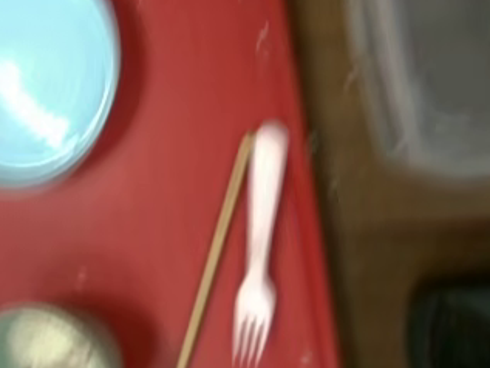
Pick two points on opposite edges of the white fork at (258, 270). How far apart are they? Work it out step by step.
Real size ≈ 17.3 cm
Endpoints: (248, 366), (274, 123)
Size in pixels = √((274 - 248)² + (366 - 123)²) = 244 px
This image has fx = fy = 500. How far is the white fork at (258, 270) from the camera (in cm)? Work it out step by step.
Distance from the camera = focal length · real size / size in pixels = 500 · 17.3 / 244 = 35.5 cm
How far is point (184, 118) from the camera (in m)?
0.359
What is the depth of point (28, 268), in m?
0.399
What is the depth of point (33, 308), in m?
0.364
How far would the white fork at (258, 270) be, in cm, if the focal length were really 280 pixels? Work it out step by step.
Distance from the camera = focal length · real size / size in pixels = 280 · 17.3 / 244 = 19.9 cm
